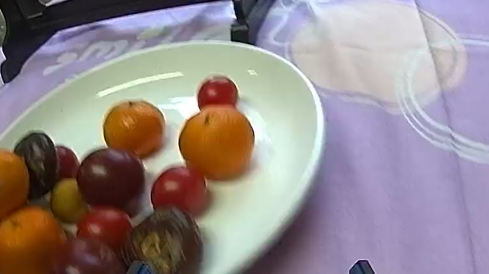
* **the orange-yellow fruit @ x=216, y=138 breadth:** 4.3 centimetres
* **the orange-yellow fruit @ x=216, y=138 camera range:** 22.0 centimetres
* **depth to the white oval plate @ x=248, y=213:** 21.1 centimetres
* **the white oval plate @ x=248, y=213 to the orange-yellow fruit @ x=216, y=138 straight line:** 4.6 centimetres
